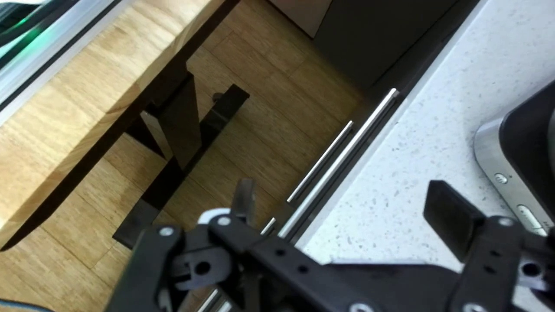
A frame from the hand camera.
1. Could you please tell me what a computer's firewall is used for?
Filtering network traffic
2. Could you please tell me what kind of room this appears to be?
Probably a kitchen
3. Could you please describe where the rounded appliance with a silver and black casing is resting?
It is resting on the speckled countertop at the right.
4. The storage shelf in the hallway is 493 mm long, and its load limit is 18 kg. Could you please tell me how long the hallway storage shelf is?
The hallway storage shelf is 493 mm long.
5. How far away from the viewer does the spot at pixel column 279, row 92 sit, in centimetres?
124.1
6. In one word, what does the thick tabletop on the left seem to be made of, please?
Wood
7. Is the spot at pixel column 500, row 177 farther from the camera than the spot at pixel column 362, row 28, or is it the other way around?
spot at pixel column 362, row 28
